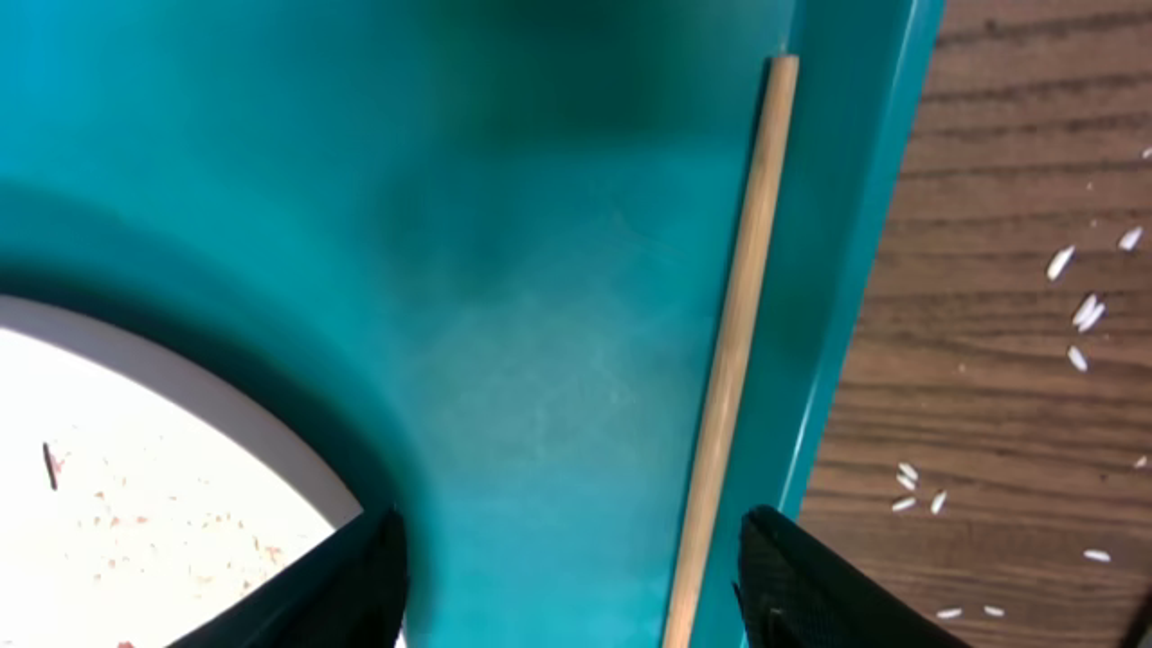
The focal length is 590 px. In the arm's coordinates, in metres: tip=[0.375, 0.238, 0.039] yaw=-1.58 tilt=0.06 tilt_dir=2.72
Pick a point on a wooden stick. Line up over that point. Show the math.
Wooden stick: pixel (742, 303)
Where the gripper would land: (575, 396)
Error right in the image: about 0.032 m
Error up in the image: about 0.025 m
Image right, in the arm's axes = (cos(yaw), sin(yaw)) = (cos(-1.58), sin(-1.58)) = (-0.009, -1.000)
Image up, in the arm's axes = (-sin(yaw), cos(yaw)) = (1.000, -0.009)
Move = error right * image right + error up * image up = 0.032 * (-0.009, -1.000) + 0.025 * (1.000, -0.009) = (0.025, -0.032) m
Target = tip + move = (0.375, 0.238) + (0.025, -0.032) = (0.400, 0.206) m
Distance to move = sqrt(0.025^2 + (-0.032)^2) = 0.041 m
Lined up to begin with (within 0.02 m)? 0.041 >= 0.02, so no
